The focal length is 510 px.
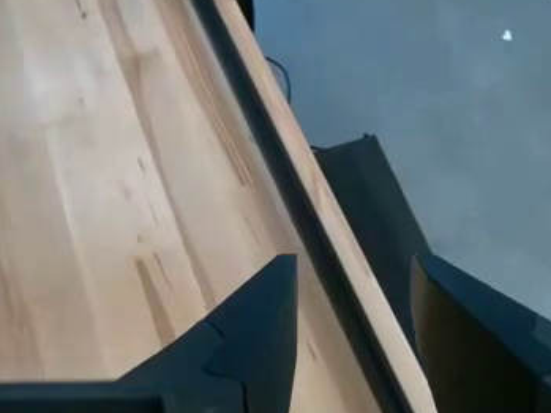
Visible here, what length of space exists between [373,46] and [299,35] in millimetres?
261

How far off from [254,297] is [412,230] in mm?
801

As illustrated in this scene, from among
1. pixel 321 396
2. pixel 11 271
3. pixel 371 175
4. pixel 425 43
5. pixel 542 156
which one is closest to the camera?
pixel 321 396

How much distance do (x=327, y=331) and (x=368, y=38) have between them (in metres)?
1.516

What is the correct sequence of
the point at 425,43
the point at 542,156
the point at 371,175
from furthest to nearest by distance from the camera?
the point at 425,43, the point at 542,156, the point at 371,175

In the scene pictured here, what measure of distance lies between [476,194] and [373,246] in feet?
2.750

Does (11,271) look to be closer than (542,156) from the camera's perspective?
Yes

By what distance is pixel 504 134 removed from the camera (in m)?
1.600

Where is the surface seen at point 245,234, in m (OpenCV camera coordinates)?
(-0.026, 0.025, 0.471)

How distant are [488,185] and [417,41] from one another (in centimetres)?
57.9

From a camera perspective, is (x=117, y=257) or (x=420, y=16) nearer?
(x=117, y=257)

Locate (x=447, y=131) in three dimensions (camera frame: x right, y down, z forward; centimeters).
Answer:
(55.6, -24.2, 160.8)

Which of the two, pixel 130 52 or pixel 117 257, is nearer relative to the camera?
pixel 117 257

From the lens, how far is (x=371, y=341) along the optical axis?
1.397 feet

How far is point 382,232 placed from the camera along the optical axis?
0.829 meters

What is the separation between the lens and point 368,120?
162.6 centimetres

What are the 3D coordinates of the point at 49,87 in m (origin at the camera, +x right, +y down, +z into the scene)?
(-0.230, -0.122, 0.535)

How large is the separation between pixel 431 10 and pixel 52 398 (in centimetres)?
200.1

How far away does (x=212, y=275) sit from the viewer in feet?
1.499

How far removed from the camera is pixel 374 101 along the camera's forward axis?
1.652 metres

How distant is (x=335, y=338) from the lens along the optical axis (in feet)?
1.426

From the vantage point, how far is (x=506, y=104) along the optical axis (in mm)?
1646

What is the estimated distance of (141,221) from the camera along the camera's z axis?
47.7 cm
